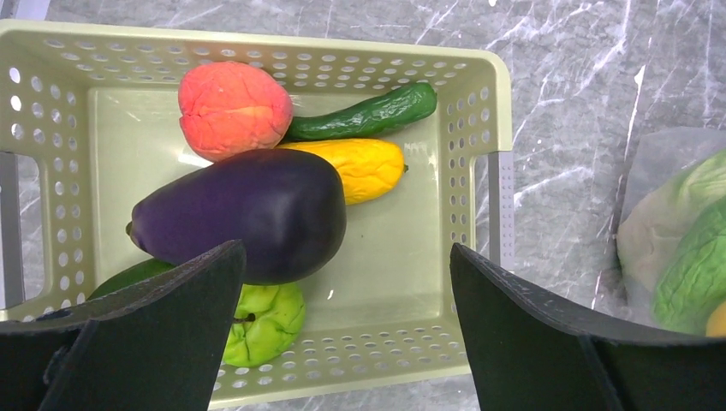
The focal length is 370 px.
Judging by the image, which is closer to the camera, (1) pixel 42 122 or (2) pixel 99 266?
(1) pixel 42 122

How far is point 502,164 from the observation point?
24.2 cm

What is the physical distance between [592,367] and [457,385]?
1.014 ft

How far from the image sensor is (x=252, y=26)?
0.936ft

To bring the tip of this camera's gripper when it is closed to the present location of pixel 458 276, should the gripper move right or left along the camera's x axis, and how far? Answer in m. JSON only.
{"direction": "right", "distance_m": 0.042}

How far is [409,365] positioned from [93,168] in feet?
0.843

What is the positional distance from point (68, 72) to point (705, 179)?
44.6cm

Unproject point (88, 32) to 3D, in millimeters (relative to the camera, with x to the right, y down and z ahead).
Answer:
(-140, -90, 188)

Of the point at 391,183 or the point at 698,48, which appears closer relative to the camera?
the point at 391,183

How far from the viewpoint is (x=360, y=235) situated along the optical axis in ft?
1.002

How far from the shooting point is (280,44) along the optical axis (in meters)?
0.209

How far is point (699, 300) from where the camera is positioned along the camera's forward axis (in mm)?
249

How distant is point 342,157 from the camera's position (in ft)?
0.820

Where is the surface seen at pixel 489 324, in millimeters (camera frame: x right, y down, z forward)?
(36, 33, 103)

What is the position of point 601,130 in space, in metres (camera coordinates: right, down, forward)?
(0.236, -0.076, 0.361)

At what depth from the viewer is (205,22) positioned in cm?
27.7

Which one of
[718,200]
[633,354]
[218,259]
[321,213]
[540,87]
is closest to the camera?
[633,354]

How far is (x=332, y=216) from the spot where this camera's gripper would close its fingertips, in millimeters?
50

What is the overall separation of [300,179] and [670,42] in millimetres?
429

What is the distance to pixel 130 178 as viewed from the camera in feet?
0.869

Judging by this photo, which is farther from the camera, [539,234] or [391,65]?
[539,234]

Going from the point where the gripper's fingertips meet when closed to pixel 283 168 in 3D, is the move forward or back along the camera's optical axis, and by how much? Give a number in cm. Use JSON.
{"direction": "forward", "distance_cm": 3.9}

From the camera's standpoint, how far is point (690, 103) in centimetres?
38.6

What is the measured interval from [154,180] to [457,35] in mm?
276

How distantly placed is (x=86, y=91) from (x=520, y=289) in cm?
29.7

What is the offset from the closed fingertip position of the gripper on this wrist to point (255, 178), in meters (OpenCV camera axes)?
(-0.047, -0.032, 0.036)

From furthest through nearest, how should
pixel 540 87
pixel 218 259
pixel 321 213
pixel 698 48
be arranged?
pixel 698 48
pixel 540 87
pixel 321 213
pixel 218 259
